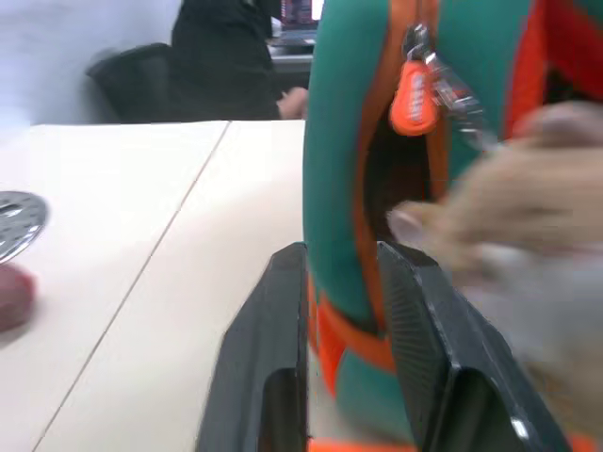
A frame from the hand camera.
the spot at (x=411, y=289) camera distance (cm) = 7.4
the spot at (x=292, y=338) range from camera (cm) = 6.4
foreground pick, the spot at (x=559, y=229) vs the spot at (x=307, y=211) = spot at (x=559, y=229)
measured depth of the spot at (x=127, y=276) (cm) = 38.0
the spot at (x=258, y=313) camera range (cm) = 6.9
